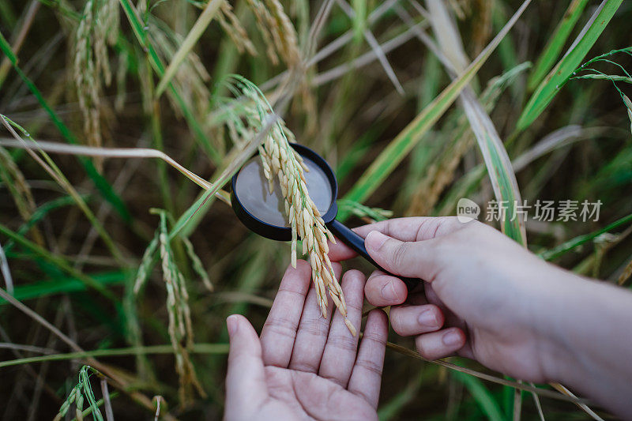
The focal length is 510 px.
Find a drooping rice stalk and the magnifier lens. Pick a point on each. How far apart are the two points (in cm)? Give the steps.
Drooping rice stalk: at (295, 199), depth ≈ 26.8 cm
Magnifier lens: at (275, 200), depth ≈ 32.7 cm
Gap in the image plane ≈ 1.5 cm
Depth gap = 32.7 - 26.8 = 5.9 cm
Straight-line distance = √(gap in the image plane² + depth gap²) = √(1.5² + 5.9²) = 6.1 cm
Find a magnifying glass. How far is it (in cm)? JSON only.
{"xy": [273, 208], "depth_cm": 32.5}
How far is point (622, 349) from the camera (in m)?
0.26
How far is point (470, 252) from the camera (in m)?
0.30
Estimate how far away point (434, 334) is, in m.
0.32
